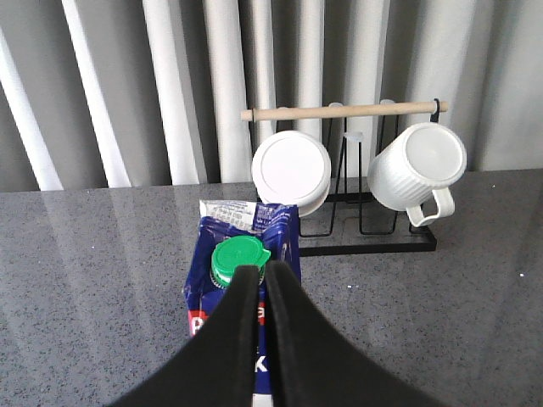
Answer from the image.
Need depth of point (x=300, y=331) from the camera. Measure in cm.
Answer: 7.7 cm.
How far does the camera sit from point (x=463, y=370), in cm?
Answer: 38.3 cm.
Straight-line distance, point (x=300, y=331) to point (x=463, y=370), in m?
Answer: 0.377 m.
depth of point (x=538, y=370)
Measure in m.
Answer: 0.378 m.
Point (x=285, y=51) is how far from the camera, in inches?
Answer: 23.6 in.
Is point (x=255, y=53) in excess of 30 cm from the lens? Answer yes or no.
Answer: Yes.
